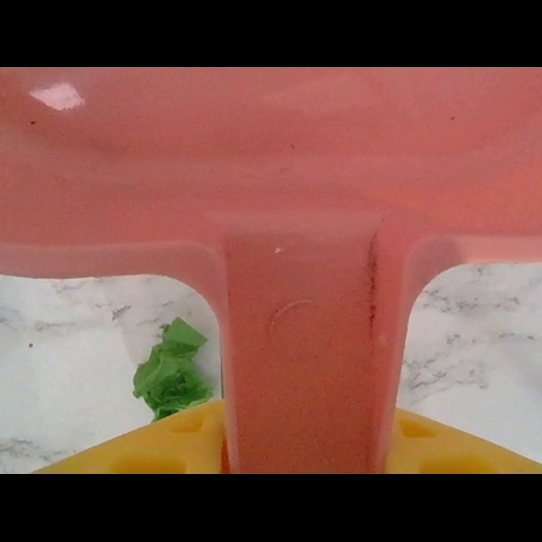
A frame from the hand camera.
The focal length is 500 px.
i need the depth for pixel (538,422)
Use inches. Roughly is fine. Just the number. 11
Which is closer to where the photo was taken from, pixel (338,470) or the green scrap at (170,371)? pixel (338,470)
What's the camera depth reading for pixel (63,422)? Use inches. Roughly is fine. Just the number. 13
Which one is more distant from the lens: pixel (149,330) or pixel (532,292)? pixel (149,330)
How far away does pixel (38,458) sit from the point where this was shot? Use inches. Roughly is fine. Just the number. 13
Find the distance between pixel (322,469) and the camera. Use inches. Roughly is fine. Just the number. 3
